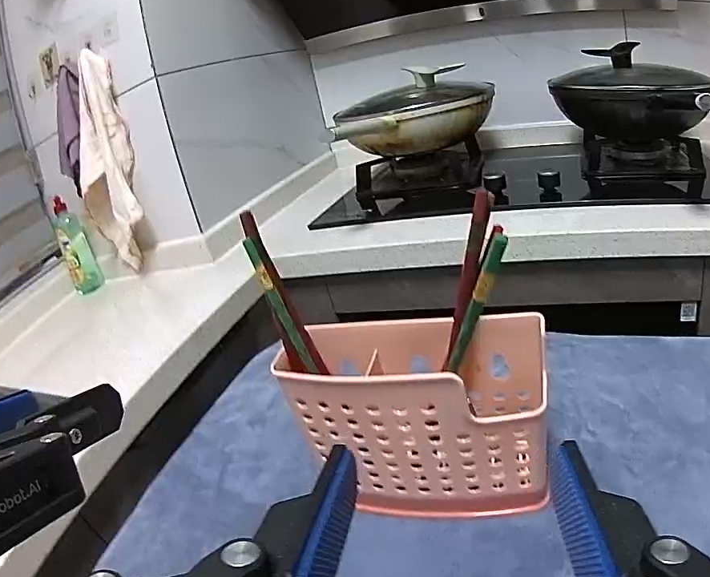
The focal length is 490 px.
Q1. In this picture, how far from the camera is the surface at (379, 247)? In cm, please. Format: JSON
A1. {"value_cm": 75.0}

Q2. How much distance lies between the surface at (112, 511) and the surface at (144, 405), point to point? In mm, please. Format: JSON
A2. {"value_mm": 136}

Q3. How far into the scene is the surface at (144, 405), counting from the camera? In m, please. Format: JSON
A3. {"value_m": 0.560}

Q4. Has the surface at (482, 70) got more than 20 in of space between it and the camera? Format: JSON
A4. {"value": true}

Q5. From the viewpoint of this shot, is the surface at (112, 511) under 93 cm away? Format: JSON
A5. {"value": true}

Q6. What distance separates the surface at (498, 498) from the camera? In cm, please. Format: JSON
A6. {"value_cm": 34.0}

